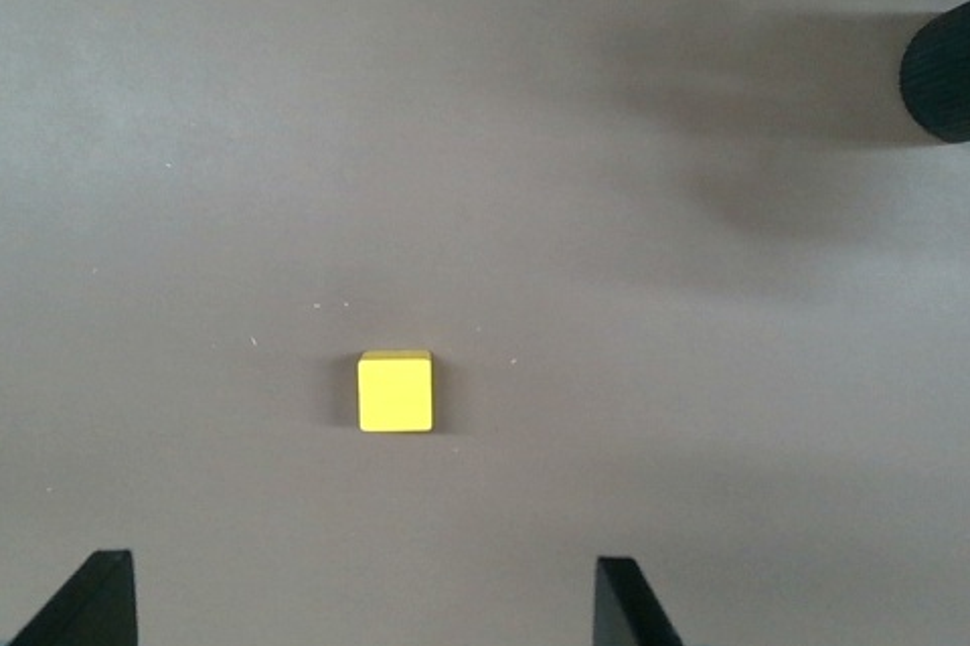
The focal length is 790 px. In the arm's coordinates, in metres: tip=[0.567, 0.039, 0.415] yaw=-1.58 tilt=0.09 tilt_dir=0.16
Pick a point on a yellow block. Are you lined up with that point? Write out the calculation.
Yellow block: at (393, 379)
Where the gripper would land: (412, 363)
Error right in the image ~ -0.013 m
Error up in the image ~ -0.011 m
Image right, in the arm's axes = (cos(yaw), sin(yaw)) = (cos(-1.58), sin(-1.58)) = (-0.009, -1.000)
Image up, in the arm's axes = (-sin(yaw), cos(yaw)) = (1.000, -0.009)
Move = error right * image right + error up * image up = -0.013 * (-0.009, -1.000) + (-0.011) * (1.000, -0.009) = (-0.011, 0.013) m
New position = tip + move = (0.567, 0.039) + (-0.011, 0.013) = (0.556, 0.052) m
Distance to move = sqrt((-0.011)**2 + 0.013**2) = 0.017 m
Lined up (within 0.02 m)? 0.017 < 0.02, so yes
